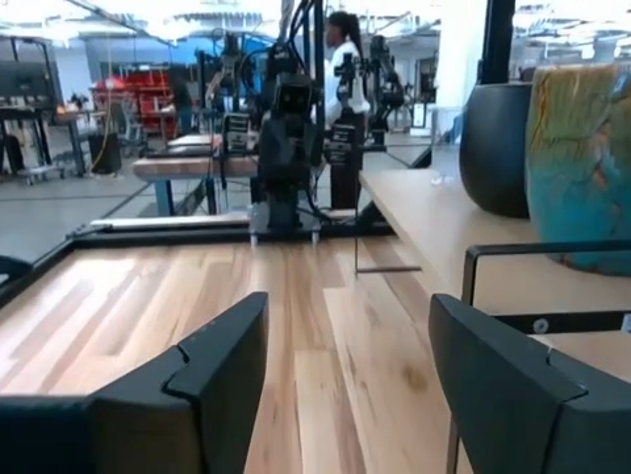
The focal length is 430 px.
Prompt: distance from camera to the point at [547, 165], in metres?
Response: The camera is 0.243 metres from the point at [547, 165].

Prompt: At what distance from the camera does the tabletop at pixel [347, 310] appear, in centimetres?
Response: 52.1 centimetres or so.

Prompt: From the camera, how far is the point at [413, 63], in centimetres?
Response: It's roughly 374.1 centimetres from the lens.

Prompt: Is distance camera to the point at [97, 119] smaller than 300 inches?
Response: Yes

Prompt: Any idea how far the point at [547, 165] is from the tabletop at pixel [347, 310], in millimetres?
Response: Straight line: 321 millimetres.

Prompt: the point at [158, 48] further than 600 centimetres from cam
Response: No

